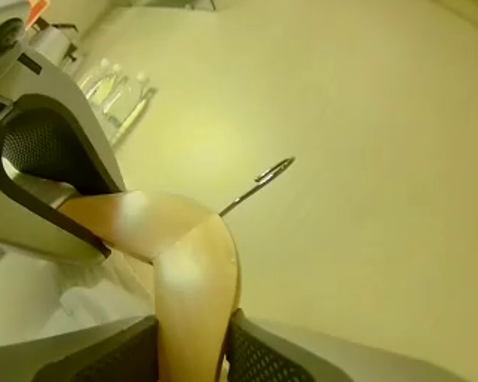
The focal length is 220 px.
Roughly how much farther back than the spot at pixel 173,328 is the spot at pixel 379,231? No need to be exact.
219 mm.

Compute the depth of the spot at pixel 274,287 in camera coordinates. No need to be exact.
316 mm.

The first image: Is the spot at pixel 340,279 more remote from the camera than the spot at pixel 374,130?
No.

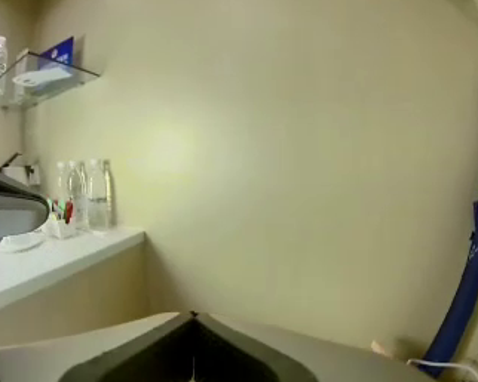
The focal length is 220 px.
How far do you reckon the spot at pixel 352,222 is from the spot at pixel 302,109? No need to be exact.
267 mm.

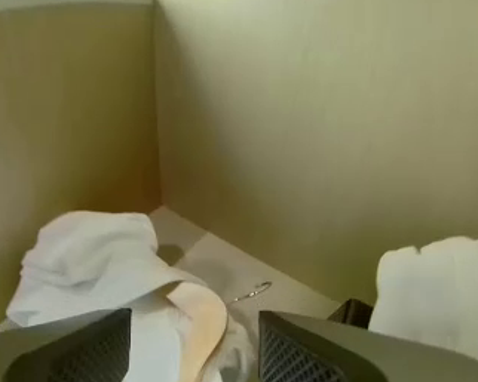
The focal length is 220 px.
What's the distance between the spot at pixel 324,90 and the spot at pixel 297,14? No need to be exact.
118 mm.

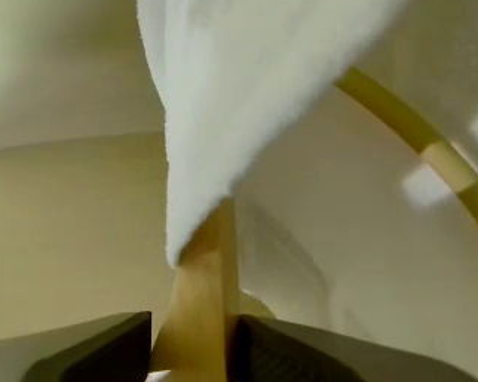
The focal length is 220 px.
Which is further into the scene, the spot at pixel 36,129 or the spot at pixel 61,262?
The spot at pixel 36,129.

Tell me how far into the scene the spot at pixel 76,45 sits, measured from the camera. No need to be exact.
203 mm.

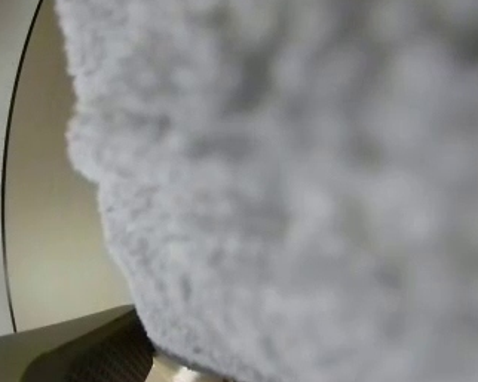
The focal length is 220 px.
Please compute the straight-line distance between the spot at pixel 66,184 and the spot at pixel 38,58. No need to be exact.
234 mm.

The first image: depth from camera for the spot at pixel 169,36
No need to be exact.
530 mm.

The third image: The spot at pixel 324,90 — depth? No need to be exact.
317 mm.

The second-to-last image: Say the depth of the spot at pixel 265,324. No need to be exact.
80 mm.

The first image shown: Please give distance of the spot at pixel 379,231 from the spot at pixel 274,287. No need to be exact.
173 mm.

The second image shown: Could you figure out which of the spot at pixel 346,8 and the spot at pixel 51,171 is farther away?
The spot at pixel 51,171.

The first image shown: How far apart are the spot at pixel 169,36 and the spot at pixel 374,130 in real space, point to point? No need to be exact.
553 mm.

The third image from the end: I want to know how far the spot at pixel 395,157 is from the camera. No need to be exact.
310 mm.

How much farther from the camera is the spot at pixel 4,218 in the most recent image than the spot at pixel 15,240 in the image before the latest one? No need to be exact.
95 mm.

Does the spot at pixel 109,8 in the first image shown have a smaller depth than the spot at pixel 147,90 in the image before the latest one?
No.

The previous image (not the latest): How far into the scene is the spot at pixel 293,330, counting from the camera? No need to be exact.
74 mm.

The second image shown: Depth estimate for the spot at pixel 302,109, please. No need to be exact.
477 mm.

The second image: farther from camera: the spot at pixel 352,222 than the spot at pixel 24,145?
No.

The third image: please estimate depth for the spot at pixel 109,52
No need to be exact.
329 mm.

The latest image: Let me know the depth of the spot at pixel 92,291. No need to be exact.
341 mm.

